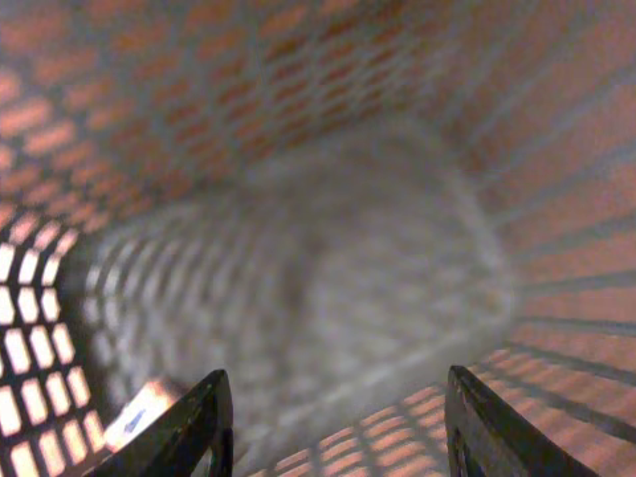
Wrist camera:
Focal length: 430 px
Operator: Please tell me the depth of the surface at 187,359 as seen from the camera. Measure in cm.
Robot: 36.1 cm.
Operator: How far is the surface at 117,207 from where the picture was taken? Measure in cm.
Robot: 34.7 cm.
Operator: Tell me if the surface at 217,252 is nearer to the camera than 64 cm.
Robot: Yes.
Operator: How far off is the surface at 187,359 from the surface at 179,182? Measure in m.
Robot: 0.146 m.
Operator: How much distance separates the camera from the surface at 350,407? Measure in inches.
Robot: 13.9 in.
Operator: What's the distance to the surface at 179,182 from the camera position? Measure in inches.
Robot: 13.8 in.
